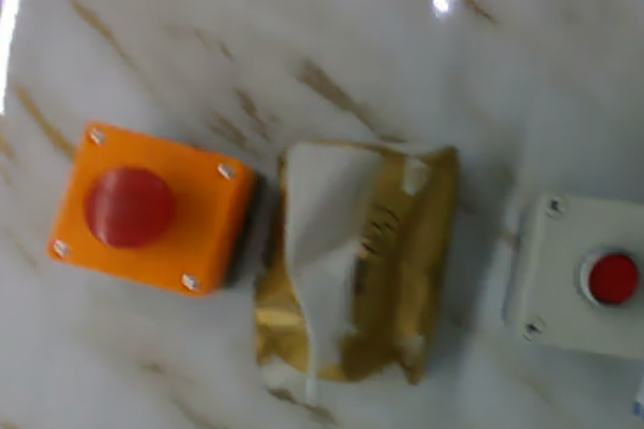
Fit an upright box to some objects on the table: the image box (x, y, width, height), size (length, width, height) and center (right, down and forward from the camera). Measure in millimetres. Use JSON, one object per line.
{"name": "orange push button box", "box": [47, 123, 209, 173], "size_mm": [84, 69, 90], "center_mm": [-79, 0, 422]}
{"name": "gold tissue packet", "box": [256, 142, 202, 241], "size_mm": [121, 91, 96], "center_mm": [17, 23, 405]}

